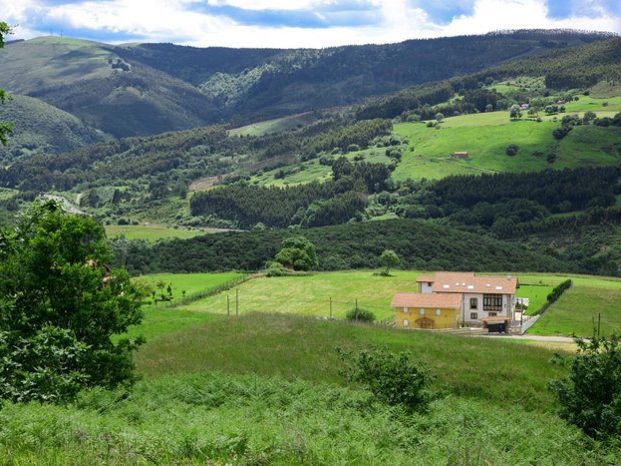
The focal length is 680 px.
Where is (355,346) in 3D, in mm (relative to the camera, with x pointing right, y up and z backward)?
(3415, -8663, -51791)

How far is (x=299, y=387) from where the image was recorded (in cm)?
3478

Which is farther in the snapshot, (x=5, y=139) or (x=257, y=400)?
(x=257, y=400)

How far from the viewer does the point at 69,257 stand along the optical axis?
2599cm

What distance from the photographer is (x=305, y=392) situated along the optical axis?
108 feet

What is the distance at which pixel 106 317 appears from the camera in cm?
2593

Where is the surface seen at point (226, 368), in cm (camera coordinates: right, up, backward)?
(-560, -906, -4532)

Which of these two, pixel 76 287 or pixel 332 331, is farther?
pixel 332 331

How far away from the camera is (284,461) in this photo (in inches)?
507

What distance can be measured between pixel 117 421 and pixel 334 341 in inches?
1376

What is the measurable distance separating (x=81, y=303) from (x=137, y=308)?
347 cm

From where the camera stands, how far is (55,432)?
14.3 metres

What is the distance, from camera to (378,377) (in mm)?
29472

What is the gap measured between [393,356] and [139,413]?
466 inches

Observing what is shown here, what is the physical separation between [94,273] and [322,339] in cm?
3006

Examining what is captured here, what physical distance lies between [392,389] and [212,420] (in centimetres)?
1129

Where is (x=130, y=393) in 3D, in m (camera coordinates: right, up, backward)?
(-7.26, -6.46, -27.23)

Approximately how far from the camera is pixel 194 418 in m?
19.5

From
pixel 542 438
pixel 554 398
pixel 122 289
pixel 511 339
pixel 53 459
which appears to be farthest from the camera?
pixel 511 339

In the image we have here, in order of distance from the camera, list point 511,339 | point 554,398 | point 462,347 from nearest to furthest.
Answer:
point 554,398 < point 462,347 < point 511,339

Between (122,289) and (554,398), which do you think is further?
(554,398)

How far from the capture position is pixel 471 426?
2478cm

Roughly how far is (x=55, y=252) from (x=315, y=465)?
51.5 ft
